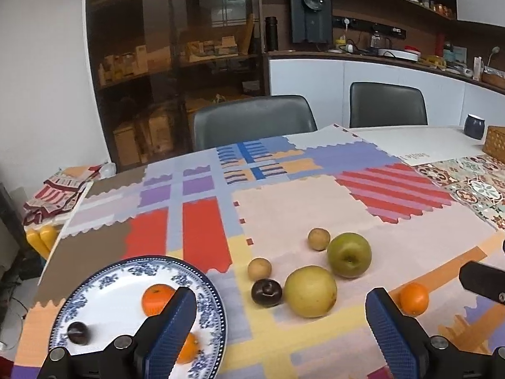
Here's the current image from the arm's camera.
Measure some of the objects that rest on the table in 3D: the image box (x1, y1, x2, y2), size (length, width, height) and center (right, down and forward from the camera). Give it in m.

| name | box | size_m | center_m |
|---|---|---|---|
| green apple | [283, 265, 338, 318] | [0.046, 0.032, 0.045] | [0.052, 0.099, 0.213] |

